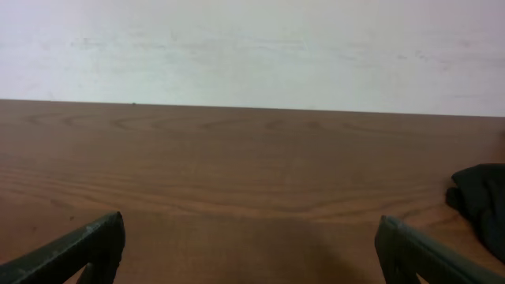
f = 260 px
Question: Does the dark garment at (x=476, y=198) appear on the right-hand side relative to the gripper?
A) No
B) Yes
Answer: B) Yes

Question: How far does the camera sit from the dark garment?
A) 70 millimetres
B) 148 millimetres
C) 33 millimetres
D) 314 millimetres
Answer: D) 314 millimetres

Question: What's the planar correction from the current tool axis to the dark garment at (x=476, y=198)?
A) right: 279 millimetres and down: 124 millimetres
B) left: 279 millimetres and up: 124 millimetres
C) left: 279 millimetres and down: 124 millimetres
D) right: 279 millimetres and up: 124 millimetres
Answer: A) right: 279 millimetres and down: 124 millimetres

